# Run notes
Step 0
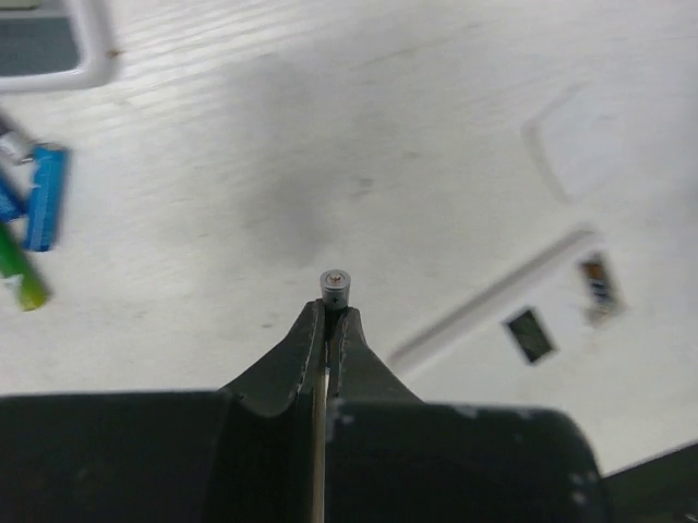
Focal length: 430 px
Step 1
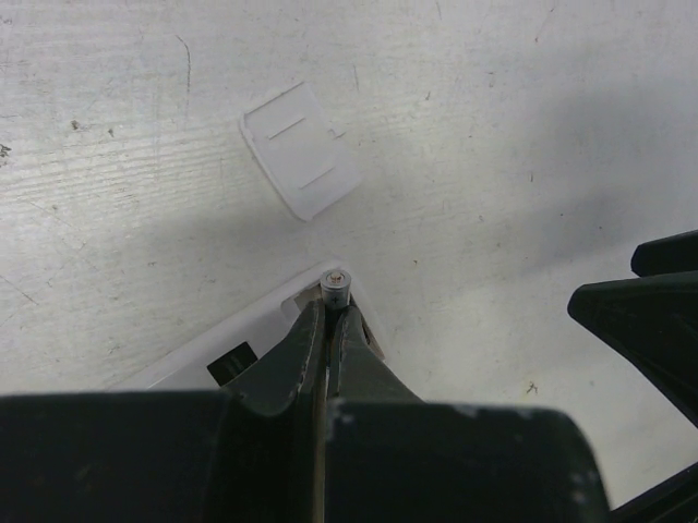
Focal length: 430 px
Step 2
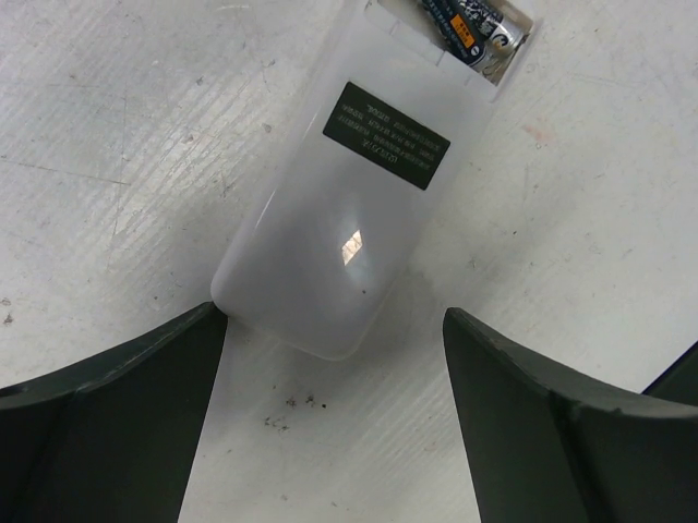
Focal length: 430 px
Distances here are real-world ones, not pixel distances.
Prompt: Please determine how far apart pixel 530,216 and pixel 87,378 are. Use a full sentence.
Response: Taking depth into account, pixel 530,216 and pixel 87,378 are 151 millimeters apart.

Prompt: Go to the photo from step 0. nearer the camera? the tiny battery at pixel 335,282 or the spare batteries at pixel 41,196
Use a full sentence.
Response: Of the spare batteries at pixel 41,196 and the tiny battery at pixel 335,282, the one nearer the lens is the tiny battery.

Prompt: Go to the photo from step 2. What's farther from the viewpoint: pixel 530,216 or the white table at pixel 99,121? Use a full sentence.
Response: Of pixel 530,216 and the white table at pixel 99,121, the one with the larger depth is pixel 530,216.

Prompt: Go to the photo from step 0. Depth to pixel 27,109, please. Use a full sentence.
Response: The photo places pixel 27,109 at a depth of 159 millimeters.

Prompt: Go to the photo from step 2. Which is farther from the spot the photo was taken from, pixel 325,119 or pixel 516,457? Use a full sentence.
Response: Comparing pixel 325,119 with pixel 516,457, the object at greater depth is pixel 325,119.

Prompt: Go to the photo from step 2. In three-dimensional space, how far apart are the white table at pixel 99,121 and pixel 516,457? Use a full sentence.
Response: The segment joining the white table at pixel 99,121 and pixel 516,457 has a length of 147 millimeters.

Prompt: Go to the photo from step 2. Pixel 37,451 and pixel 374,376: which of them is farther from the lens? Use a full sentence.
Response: Of pixel 37,451 and pixel 374,376, the one with the larger depth is pixel 374,376.

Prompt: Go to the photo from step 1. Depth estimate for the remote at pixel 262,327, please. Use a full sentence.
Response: The camera is separated from the remote at pixel 262,327 by 164 millimeters.

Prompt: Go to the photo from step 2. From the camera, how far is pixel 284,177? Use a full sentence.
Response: From the lens, pixel 284,177 is about 129 millimeters away.

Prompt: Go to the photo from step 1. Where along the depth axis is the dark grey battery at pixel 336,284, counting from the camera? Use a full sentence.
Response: The scene depth at the dark grey battery at pixel 336,284 is 137 millimeters.

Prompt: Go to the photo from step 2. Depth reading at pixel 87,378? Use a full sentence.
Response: The photo places pixel 87,378 at a depth of 82 millimeters.

